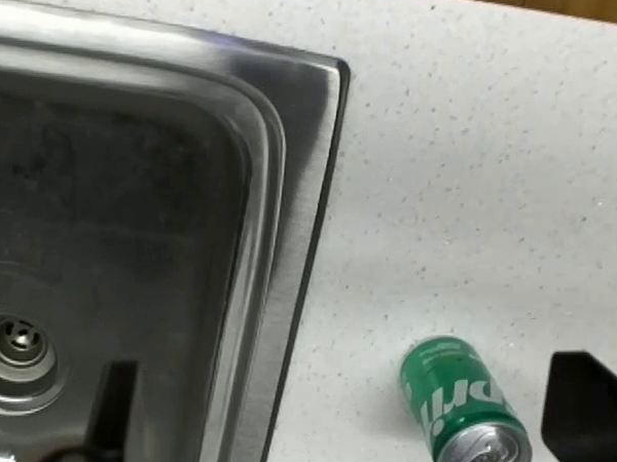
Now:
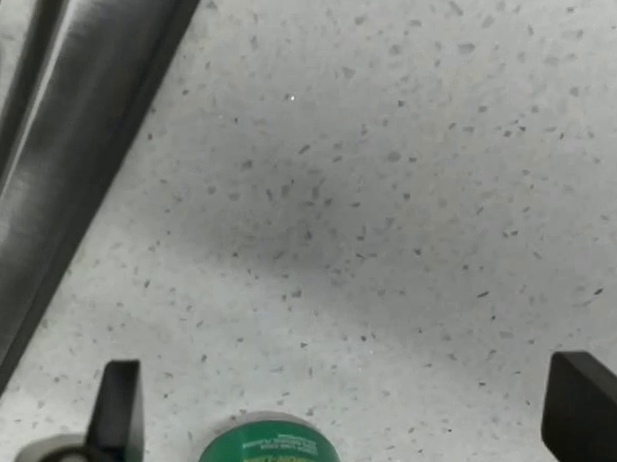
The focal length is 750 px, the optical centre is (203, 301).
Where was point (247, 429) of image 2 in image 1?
[420, 349]
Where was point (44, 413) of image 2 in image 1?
[312, 370]
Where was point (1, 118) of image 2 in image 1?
[262, 231]
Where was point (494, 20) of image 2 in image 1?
[473, 116]
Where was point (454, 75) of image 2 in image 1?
[464, 145]
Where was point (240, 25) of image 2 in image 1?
[357, 157]
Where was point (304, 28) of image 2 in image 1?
[387, 149]
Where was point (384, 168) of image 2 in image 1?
[446, 196]
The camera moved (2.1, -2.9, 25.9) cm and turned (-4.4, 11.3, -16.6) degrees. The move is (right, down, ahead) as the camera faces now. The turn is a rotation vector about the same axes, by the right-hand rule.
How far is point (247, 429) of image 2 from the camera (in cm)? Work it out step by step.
Same point in image 1: (420, 349)
Lens distortion: small
With the camera's turn undone = (420, 349) rotated by (4.4, -11.3, 16.6) degrees = (254, 328)
Parallax in y = 328 − 429 = -101 px
Pixels from centre = 328 − 301 = 27 px
Depth = (focal length × move down − pixels from centre × move ahead) ÷ parallax = (750 × (-2.9) − 27 × 25.9) ÷ (-101) = (-2175 − 699.3) ÷ (-101) = -2874.3 ÷ (-101) = 28.5 cm
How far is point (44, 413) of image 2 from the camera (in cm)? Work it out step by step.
Same point in image 1: (312, 370)
Lens distortion: small
With the camera's turn undone = (312, 370) rotated by (4.4, -11.3, 16.6) degrees = (149, 319)
Parallax in x = 149 − 44 = 105 px
Pixels from centre = 149 − 203 = -54 px
Depth = (focal length × move right − pixels from centre × move ahead) ÷ parallax = (750 × 2.1 − (-54) × 25.9) ÷ 105 = (1575 − (-1398.6)) ÷ 105 = 2973.6 ÷ 105 = 28.3 cm
